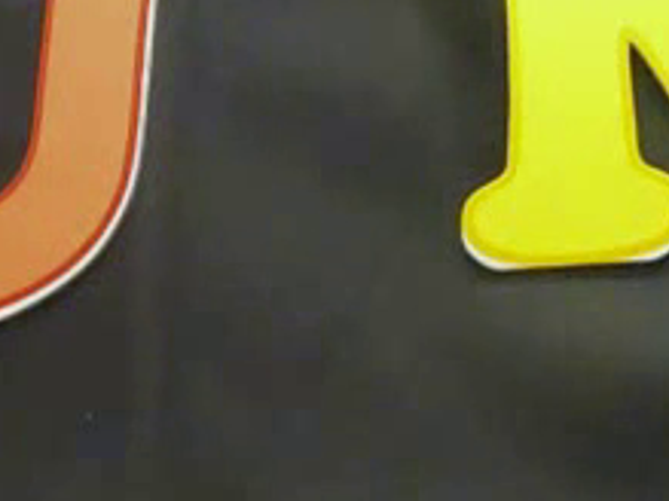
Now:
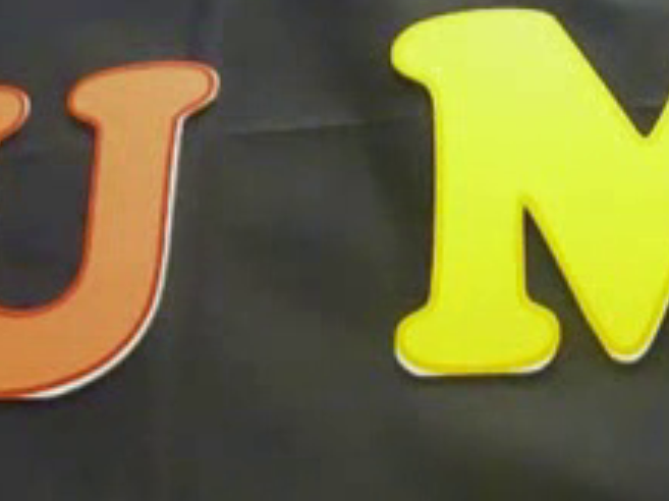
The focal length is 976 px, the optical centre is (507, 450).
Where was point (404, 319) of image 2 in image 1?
[472, 193]
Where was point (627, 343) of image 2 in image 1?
out of view
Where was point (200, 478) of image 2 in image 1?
[193, 421]
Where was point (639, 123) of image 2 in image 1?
out of view
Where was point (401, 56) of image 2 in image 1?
out of view
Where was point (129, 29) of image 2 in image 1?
out of view
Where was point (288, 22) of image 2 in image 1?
out of view
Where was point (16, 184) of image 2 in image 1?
out of view
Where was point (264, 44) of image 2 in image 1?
out of view
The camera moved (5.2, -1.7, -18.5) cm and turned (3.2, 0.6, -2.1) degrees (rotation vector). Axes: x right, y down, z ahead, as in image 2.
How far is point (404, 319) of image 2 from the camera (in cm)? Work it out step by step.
Same point in image 1: (472, 193)
Lens distortion: too large to triangulate
Estimated depth: about 65.0 cm
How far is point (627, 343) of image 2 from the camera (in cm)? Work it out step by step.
Same point in image 1: out of view, so can't triangulate
Estimated depth: about 64.1 cm
